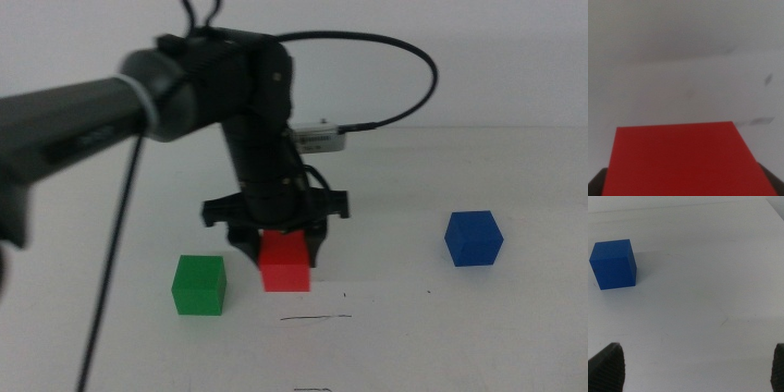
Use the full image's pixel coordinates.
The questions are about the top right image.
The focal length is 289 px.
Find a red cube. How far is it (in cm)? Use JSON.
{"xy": [684, 172], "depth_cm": 8.7}
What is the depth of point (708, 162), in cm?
9.2
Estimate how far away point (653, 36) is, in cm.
17.1
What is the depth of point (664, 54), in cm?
17.5
